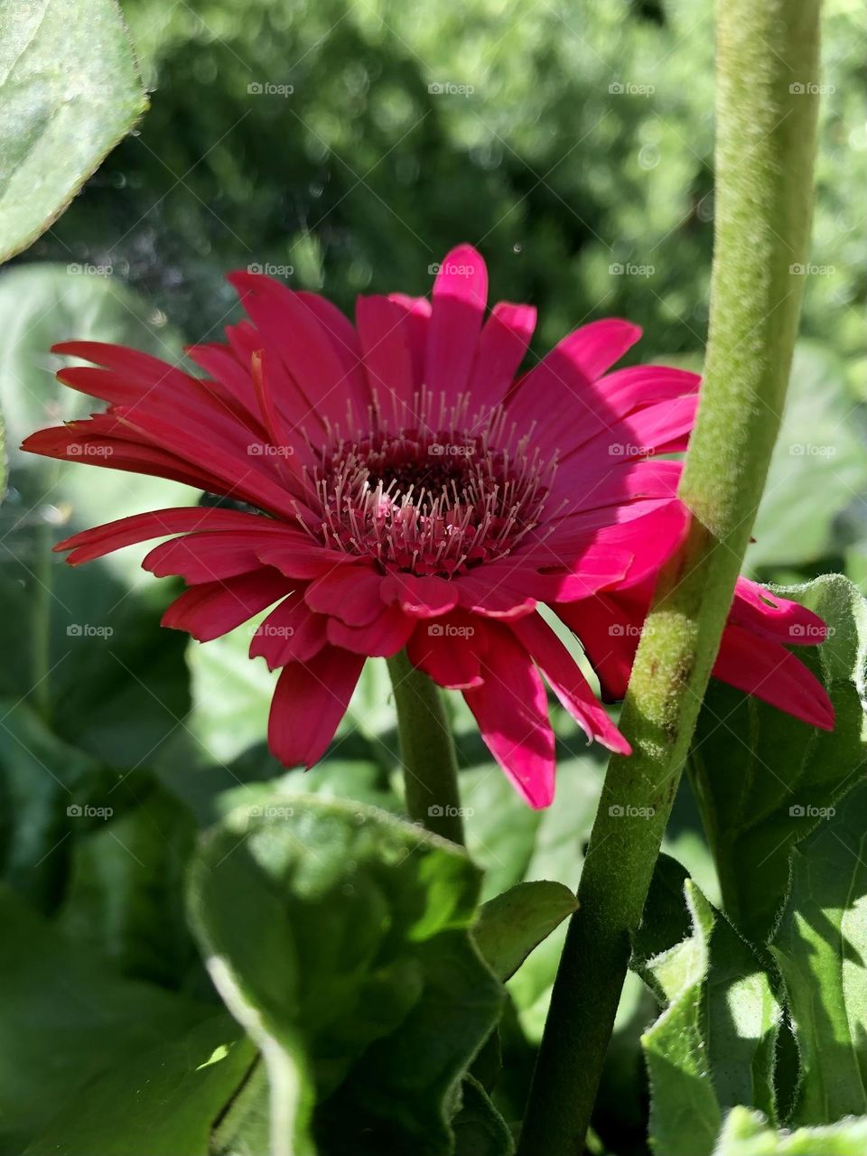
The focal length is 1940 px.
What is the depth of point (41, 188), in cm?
18.8
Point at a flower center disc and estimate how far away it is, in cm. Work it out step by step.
Location: (430, 498)
Edge pixels: (321, 500), (545, 494)
Size in the image = √((545 − 321)² + (500 − 494)²) = 224 px
Physical size ≈ 3.1 cm
Distance = focal length × physical size ÷ size in the image = 1940 × 3.1 ÷ 224 = 26.8 cm
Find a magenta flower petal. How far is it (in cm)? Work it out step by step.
Location: (515, 717)
Edge pixels: (491, 624), (537, 807)
Size in the image = √((537 − 491)² + (807 − 624)²) = 189 px
Physical size ≈ 2.0 cm
Distance = focal length × physical size ÷ size in the image = 1940 × 2.0 ÷ 189 = 20.5 cm
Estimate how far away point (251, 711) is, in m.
0.308
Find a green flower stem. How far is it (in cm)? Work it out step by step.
Location: (425, 750)
Edge pixels: (405, 651), (446, 838)
Size in the image = √((446 − 405)² + (838 − 651)²) = 191 px
Physical size ≈ 2.2 cm
Distance = focal length × physical size ÷ size in the image = 1940 × 2.2 ÷ 191 = 22.3 cm
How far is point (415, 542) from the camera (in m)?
0.259
